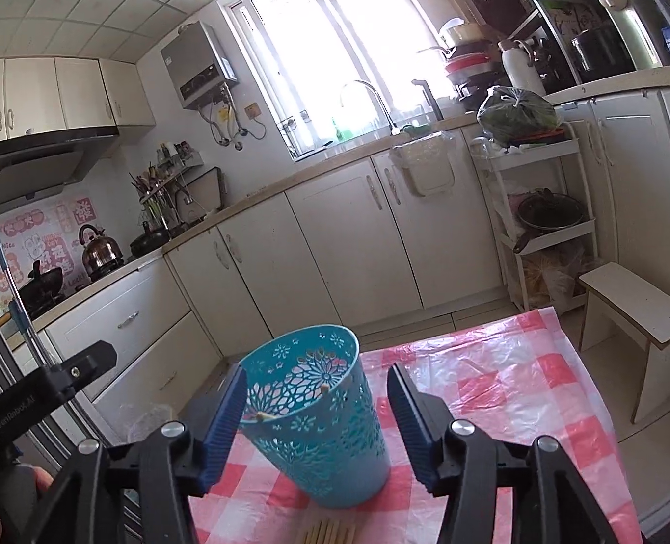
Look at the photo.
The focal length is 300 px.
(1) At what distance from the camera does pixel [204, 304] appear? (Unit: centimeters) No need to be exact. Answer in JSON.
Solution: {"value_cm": 144}
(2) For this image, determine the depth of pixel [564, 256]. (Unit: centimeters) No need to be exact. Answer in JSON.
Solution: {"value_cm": 82}
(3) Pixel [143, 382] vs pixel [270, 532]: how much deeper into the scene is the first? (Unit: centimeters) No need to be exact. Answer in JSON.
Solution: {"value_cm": 80}
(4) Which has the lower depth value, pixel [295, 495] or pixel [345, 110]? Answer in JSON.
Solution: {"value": "pixel [295, 495]"}
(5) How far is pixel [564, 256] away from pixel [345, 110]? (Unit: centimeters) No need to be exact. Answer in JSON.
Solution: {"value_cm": 131}
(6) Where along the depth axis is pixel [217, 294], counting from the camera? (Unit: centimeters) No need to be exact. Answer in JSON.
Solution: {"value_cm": 140}
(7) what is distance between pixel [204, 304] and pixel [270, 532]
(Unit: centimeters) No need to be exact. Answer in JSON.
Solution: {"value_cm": 136}
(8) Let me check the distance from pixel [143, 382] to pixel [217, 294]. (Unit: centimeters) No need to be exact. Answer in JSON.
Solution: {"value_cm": 56}
